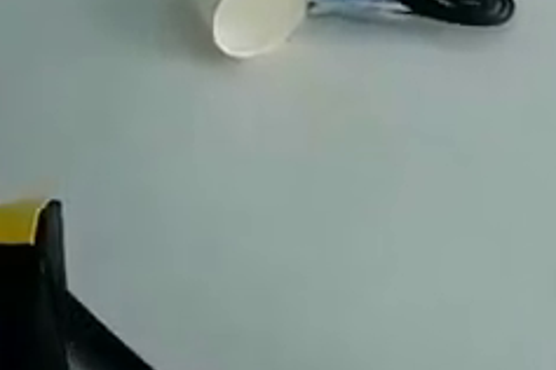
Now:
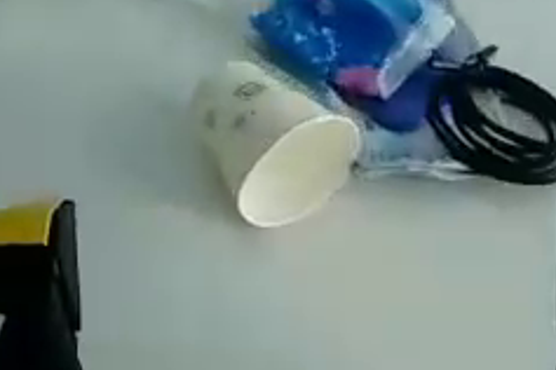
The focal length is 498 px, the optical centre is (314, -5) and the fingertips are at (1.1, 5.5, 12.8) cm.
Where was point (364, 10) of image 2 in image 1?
out of view
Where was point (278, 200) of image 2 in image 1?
[246, 31]
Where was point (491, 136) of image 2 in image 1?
out of view
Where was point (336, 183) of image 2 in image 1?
[296, 19]
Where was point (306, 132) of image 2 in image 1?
out of view
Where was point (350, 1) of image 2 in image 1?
out of view
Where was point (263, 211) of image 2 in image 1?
[235, 41]
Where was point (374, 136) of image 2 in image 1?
out of view
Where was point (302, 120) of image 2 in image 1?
out of view
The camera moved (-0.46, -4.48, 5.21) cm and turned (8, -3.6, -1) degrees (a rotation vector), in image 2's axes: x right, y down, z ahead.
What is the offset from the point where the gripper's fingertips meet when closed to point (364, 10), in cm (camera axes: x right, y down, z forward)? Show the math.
Same point in image 1: out of view, so can't triangulate
Depth: about 35.9 cm
Right of the camera = (x - centre x) * depth / focal length = (364 - 314) * 35.9 / 498 = 3.6 cm
Down from the camera = (y - centre y) * depth / focal length = (10 - (-5)) * 35.9 / 498 = 1.1 cm
From the fingertips = (right, down, depth) - fingertips = (3.6, 1.1, 35.9) - (1.1, 5.5, 12.8) = (2.5, -4.4, 23.1) cm
Would closing now pinch that exact spot? no
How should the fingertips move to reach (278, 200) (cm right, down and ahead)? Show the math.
Same point in image 1: (246, 31)
Lens distortion: too large to triangulate
Depth: about 24.7 cm
Right of the camera: about -1.9 cm
Down from the camera: about 10.9 cm
From the fingertips = (right, down, depth) - fingertips = (-1.9, 10.9, 24.7) - (1.1, 5.5, 12.8) = (-3.0, 5.4, 11.9) cm
Would closing now pinch that exact spot? no
